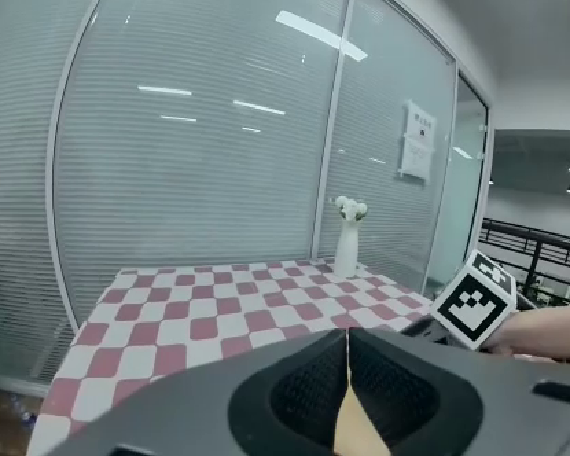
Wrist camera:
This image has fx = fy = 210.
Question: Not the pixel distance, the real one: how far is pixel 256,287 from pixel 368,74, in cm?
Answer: Approximately 113.1 cm

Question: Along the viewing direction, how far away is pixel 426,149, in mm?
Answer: Approximately 1106 mm

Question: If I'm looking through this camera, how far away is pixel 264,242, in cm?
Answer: Approximately 90.9 cm

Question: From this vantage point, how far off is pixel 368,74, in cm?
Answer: Approximately 86.2 cm

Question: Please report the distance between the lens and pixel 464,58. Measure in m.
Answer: Approximately 1.033 m

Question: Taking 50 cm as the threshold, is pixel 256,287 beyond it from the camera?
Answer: Yes

